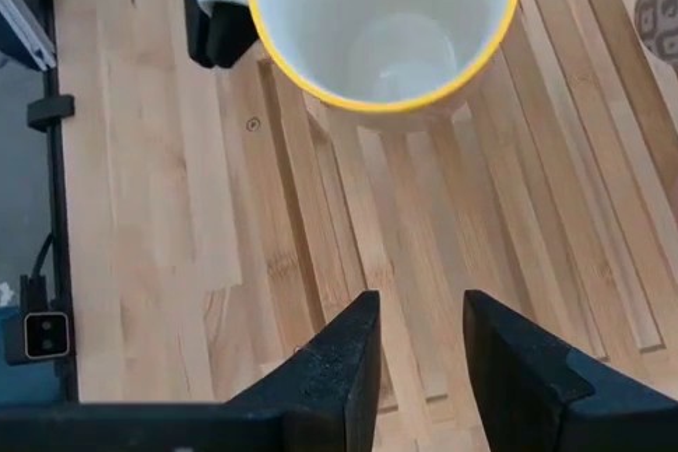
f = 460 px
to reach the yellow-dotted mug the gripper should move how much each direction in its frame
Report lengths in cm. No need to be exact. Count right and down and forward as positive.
[-1, -6, 9]
